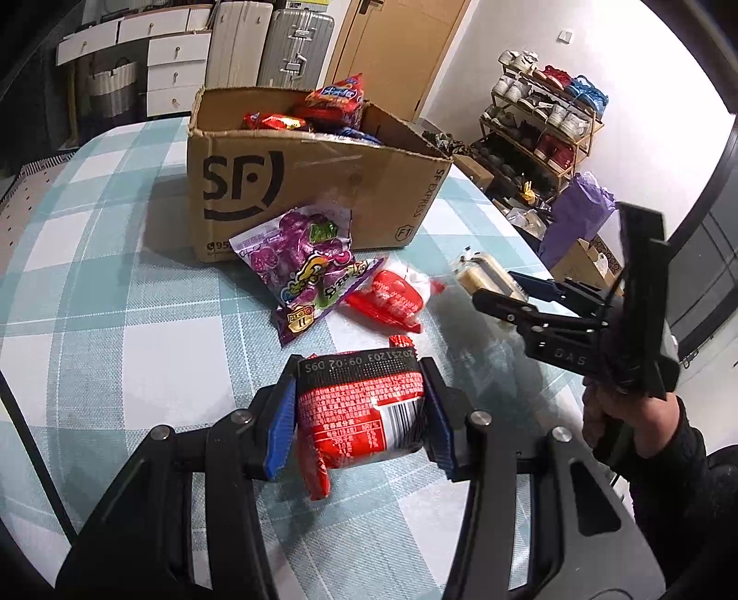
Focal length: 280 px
[request] Work out whether the red snack packet located at (365, 416) or the red-and-white packet located at (392, 296) is the more distant one.
[reply] red-and-white packet
[request] What's the camera's distance to point (446, 453)? Give it in inches. Leave out the unit.
[reply] 2.6
[request] what depth is the open SF cardboard box located at (300, 185) at
Give it in inches. Leave out the unit.
[reply] 6.6
[request] Say whether the shoe rack located at (540, 120) is located less than 30 inches from the camera that shot this. (Y/N)
[reply] N.
[request] What's the range from the camera to the purple candy bag located at (305, 263)? Give it in inches. Leave out the unit.
[reply] 7.2
